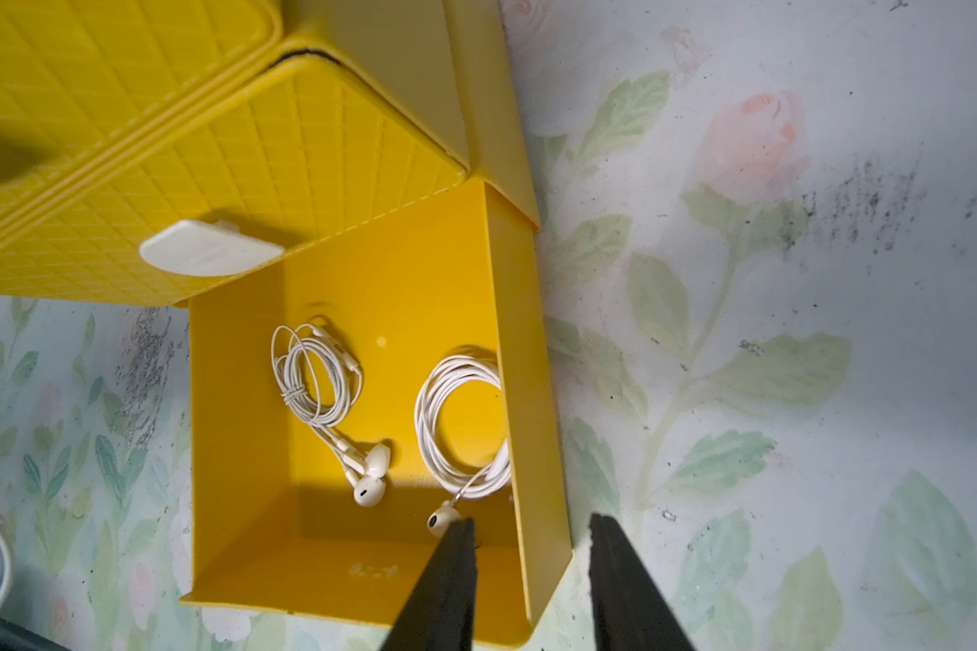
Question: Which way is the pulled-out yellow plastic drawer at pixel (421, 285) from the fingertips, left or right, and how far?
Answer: 6.0 cm left, approximately.

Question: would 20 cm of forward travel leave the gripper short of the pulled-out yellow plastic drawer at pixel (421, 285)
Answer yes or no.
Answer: no

